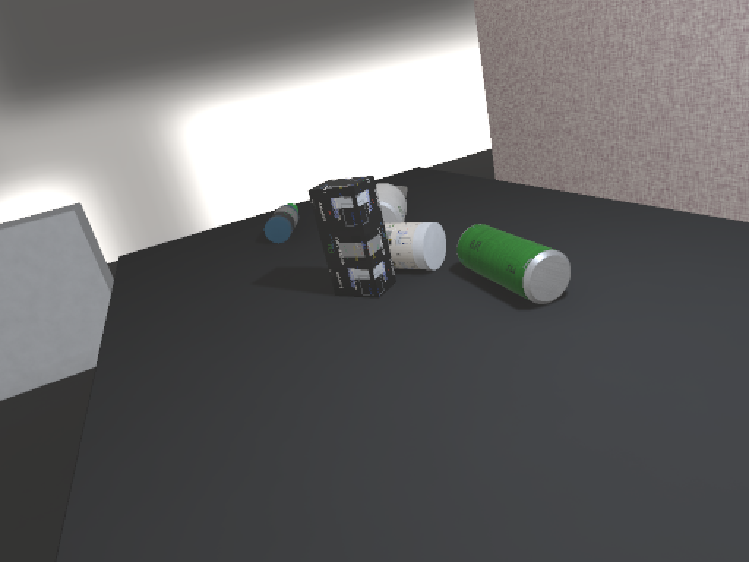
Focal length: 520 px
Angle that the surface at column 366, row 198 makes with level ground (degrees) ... 90
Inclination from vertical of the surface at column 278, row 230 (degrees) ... 0
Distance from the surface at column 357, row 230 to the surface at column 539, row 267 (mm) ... 195
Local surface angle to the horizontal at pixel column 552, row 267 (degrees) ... 90
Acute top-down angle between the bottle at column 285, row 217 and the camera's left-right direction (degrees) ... 89
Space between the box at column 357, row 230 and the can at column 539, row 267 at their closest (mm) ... 76
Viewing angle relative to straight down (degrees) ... 68
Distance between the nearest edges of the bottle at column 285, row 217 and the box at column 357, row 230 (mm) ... 268
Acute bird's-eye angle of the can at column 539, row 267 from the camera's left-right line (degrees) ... 69
